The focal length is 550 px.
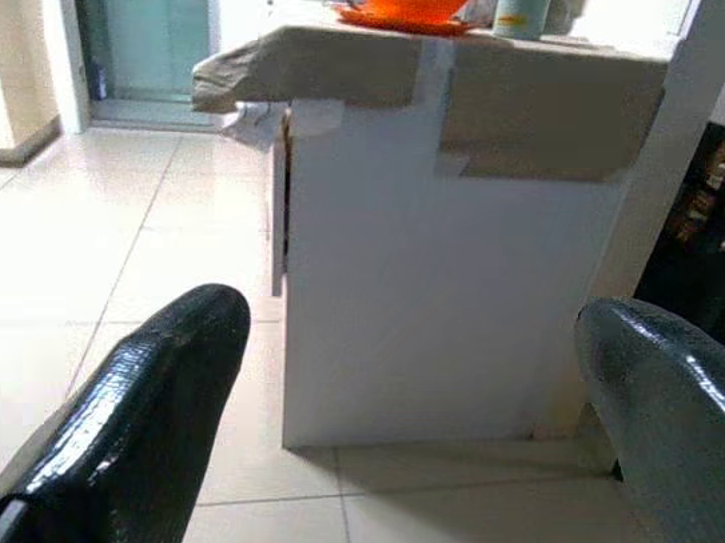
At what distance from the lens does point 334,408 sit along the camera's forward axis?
1013mm

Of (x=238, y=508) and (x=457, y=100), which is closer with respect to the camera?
(x=457, y=100)

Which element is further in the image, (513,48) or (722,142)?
(722,142)

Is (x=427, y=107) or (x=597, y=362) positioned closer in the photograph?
(x=597, y=362)

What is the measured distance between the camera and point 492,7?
1.005 metres

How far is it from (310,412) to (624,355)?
3.159ft

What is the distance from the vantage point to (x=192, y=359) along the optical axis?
7.8 centimetres

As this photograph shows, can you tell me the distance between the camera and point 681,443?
0.236ft

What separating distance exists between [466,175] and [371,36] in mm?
244

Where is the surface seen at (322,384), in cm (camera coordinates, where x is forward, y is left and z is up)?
(97.4, 7.2, -20.4)

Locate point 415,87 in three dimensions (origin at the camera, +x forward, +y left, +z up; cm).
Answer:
(71.2, -7.0, 24.3)

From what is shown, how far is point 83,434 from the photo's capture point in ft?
0.200

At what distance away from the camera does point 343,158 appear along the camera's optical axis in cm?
75.3

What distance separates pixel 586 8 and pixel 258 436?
3.300ft

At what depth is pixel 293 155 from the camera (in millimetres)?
739

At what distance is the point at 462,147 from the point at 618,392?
71.7 centimetres

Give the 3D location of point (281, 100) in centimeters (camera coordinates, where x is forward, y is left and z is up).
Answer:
(67.5, 10.2, 21.3)

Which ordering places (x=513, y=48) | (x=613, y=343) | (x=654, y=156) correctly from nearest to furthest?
(x=613, y=343) → (x=513, y=48) → (x=654, y=156)

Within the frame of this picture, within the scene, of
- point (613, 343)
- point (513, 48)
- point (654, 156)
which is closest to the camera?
point (613, 343)

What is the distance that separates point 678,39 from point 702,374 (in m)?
0.867

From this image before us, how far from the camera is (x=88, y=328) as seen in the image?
1.266 m

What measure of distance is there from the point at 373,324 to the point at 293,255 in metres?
0.194

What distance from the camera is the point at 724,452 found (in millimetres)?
65
